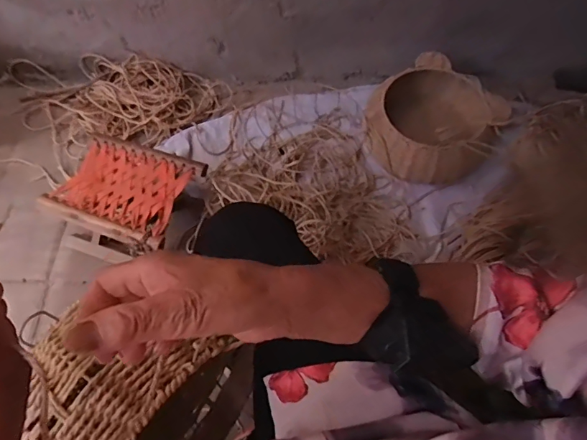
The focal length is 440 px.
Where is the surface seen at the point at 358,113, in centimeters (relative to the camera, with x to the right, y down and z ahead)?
(18.1, -29.8, 124.8)

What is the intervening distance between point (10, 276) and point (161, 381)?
842 mm

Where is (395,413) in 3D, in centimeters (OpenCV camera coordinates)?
(9.2, 17.5, 40.7)

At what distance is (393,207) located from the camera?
1150mm

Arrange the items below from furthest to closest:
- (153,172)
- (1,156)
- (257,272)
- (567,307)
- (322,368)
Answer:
(1,156) > (153,172) > (322,368) > (567,307) > (257,272)

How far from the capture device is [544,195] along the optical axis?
113.9 cm

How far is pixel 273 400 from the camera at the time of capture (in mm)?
450

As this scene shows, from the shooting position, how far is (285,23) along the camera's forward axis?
1213 millimetres

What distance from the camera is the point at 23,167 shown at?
3.852ft

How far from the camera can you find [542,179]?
109.2cm

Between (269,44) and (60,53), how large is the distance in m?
0.62

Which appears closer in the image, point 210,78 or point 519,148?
point 519,148

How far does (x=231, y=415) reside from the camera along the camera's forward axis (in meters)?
0.60

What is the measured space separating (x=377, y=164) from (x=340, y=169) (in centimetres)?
10.5

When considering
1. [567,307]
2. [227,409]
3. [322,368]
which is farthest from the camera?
[227,409]

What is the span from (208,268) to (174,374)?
16.1 cm

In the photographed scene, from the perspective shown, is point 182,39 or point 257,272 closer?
point 257,272

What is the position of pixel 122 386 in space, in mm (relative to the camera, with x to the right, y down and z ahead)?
(-138, 135, 349)

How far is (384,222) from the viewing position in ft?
3.64

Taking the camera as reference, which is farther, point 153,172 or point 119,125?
point 119,125

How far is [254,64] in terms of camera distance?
52.32 inches

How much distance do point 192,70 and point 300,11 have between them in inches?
14.33

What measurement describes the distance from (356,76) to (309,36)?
0.777 ft
